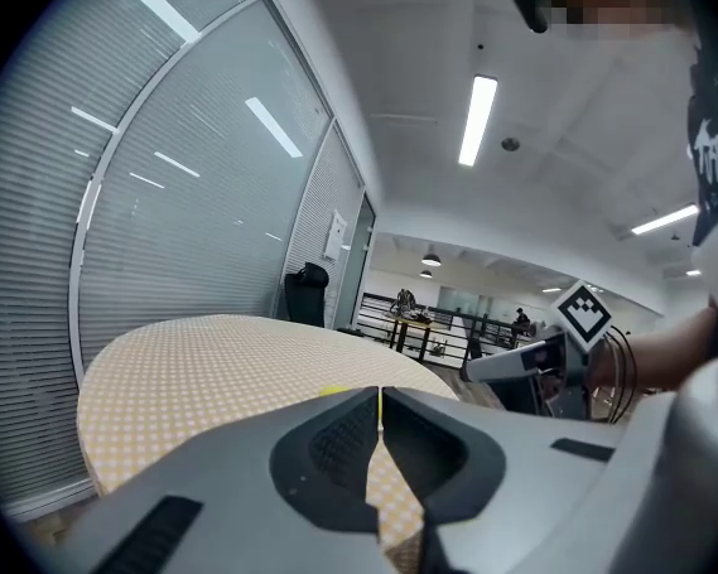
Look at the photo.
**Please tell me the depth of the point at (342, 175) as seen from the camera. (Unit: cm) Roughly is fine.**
175

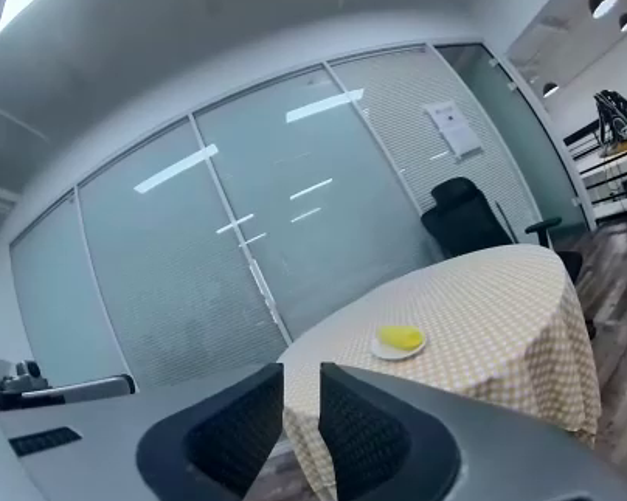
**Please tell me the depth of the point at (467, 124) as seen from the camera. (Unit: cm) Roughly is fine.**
153

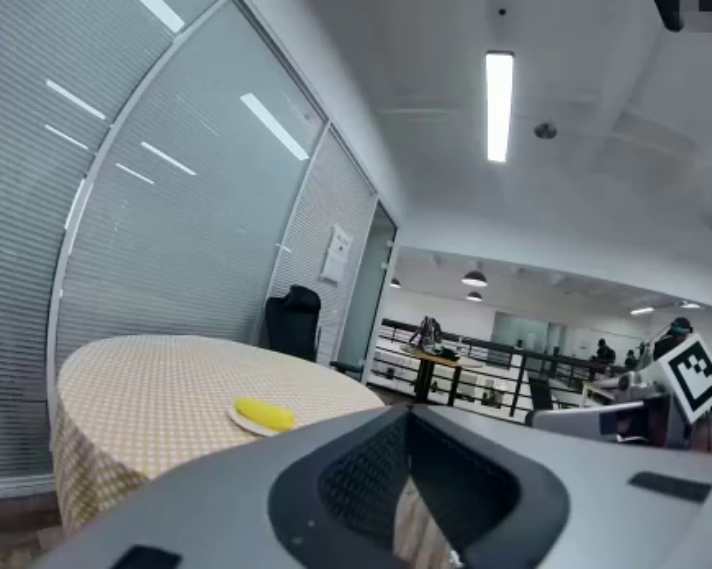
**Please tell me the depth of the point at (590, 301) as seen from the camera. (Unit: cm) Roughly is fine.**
312

